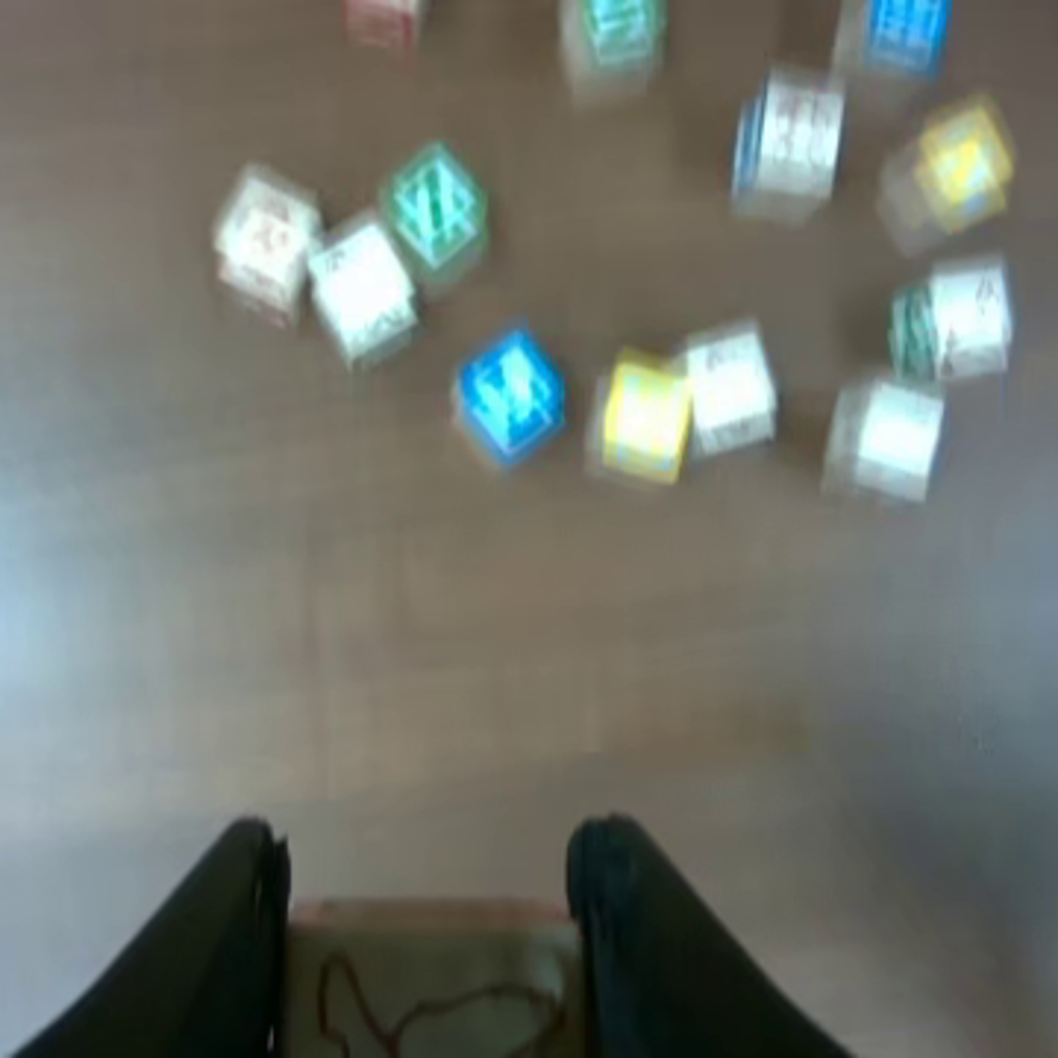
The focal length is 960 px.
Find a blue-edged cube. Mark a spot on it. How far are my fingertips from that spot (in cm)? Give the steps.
Where the fingertips would meet: at (427, 869), depth ≈ 9.5 cm
Blue-edged cube: at (509, 386), depth ≈ 34.5 cm
Forward = object depth − fingertip depth = 34.5 − 9.5 = 25.0 cm
Right of the fingertips ≈ 2.7 cm
Down from the fingertips ≈ -8.6 cm
Total distance = √(forward² + right² + down²) = √(25.0² + 2.7² + (-8.6)²) = 26.6 cm
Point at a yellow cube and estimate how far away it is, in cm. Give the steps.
Location: (648, 395)
Edges: (632, 473), (659, 365)
Size in the image = √((659 − 632)² + (473 − 365)²) = 111 px
Actual size ≈ 4.2 cm
Depth = focal length × actual size / size in the image = 960 × 4.2 / 111 = 36.3 cm
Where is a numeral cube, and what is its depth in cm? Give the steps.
Location: (365, 289)
Edges: (333, 236), (394, 350)
Size in the image = √((394 − 333)² + (350 − 236)²) = 129 px
Actual size ≈ 5.0 cm
Depth = focal length × actual size / size in the image = 960 × 5.0 / 129 = 37.2 cm
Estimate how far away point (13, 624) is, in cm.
36.1
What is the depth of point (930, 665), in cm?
38.3
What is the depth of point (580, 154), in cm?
37.8
